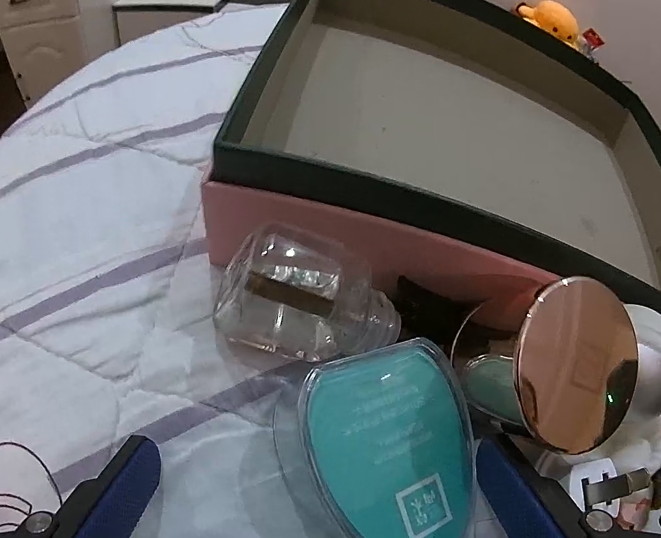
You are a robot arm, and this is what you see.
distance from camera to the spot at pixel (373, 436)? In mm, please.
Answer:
92 millimetres
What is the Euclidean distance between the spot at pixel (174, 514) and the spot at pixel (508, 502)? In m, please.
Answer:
0.097 metres
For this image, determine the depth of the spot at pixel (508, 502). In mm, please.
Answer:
79 millimetres
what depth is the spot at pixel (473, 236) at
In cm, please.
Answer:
11.0 centimetres
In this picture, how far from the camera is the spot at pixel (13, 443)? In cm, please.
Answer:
9.0 centimetres
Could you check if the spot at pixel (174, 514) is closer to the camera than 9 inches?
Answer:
yes
